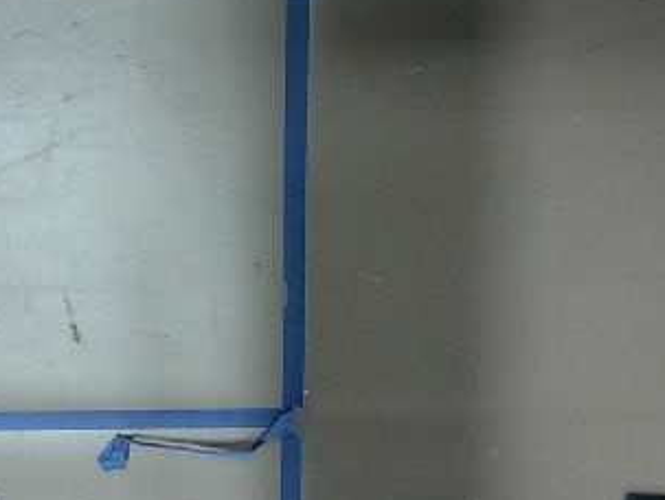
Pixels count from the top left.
Question: What's the z-distance of point x=141, y=452 from the camera? (in centimeters)
Answer: ~49.4 centimeters.

Question: Measured from the camera, is point x=319, y=14 farther than point x=365, y=461? Return a boolean.
Answer: False

Question: What is the depth value of point x=55, y=95? (in centimeters)
Answer: ~43.3 centimeters.

Question: Give me the range from the camera to point x=661, y=93. (in centimeters)
Answer: ~46.0 centimeters.

Question: what is distance of point x=36, y=165 to the camera
(in centimeters)
Answer: ~44.3 centimeters.

Question: What depth would a depth sensor at the camera report for point x=545, y=371? (in centimeters)
Answer: ~49.9 centimeters.

Question: How distant is point x=545, y=371 from point x=319, y=14? (in centimeters)
Answer: ~20.1 centimeters.

